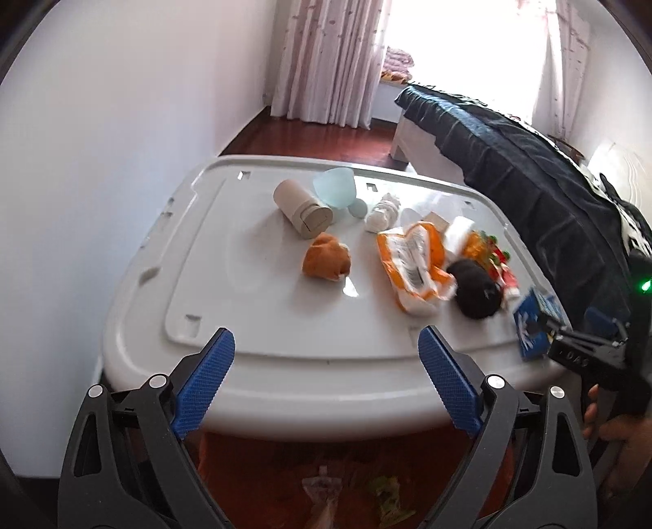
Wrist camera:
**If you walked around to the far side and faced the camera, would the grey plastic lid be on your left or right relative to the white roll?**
right

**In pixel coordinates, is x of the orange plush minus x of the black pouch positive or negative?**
negative

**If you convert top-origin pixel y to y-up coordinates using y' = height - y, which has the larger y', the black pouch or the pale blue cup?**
the pale blue cup

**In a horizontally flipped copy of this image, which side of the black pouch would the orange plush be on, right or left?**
right

